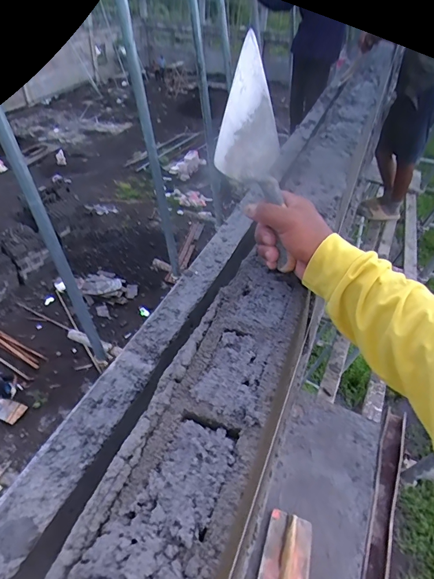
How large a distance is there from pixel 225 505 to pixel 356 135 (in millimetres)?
852

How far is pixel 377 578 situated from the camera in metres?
1.201

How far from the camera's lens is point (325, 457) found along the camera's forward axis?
144.8cm

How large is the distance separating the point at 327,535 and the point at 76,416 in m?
0.961

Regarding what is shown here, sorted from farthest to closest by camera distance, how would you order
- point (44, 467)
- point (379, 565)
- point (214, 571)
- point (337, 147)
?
point (379, 565)
point (337, 147)
point (44, 467)
point (214, 571)

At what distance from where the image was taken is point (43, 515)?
0.662 metres

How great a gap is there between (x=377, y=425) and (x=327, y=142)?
46.77 inches

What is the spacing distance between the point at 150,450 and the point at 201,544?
0.087 m

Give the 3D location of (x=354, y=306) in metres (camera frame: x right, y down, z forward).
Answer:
(0.151, 0.018, 0.424)

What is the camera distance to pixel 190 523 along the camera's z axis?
0.294m

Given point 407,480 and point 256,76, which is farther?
point 407,480

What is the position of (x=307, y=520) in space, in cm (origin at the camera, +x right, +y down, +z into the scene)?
(30.1, 76.7, 128.3)

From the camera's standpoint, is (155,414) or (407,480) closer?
(155,414)

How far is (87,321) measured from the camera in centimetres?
171.9

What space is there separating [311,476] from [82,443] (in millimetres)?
951

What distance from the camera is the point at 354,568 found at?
47.03 inches

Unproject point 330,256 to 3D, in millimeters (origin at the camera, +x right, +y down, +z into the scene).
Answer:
(129, -37, 441)

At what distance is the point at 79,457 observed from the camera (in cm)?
73.6

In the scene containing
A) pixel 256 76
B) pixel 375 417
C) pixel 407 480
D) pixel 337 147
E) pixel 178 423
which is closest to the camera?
pixel 178 423

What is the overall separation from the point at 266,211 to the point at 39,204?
3.670 feet

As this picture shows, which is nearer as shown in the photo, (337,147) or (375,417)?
(337,147)

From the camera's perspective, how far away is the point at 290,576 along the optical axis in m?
1.161

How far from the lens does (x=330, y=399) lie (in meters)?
1.639
